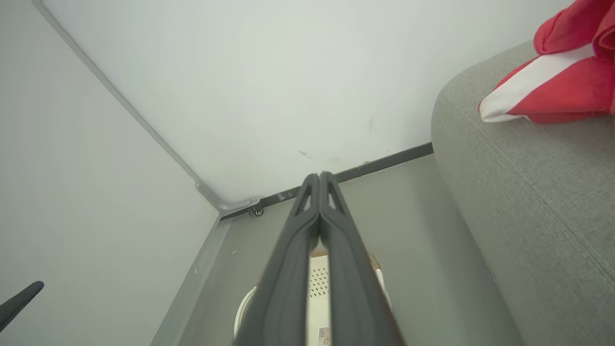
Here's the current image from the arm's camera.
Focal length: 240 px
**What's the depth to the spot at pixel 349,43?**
The depth is 668 millimetres.

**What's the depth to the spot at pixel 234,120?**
The depth is 875 millimetres.

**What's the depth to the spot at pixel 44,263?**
The depth is 532 millimetres.

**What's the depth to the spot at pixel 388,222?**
The depth is 710 millimetres.

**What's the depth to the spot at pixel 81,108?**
The depth is 729 millimetres.

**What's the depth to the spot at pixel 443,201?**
The depth is 668 millimetres.

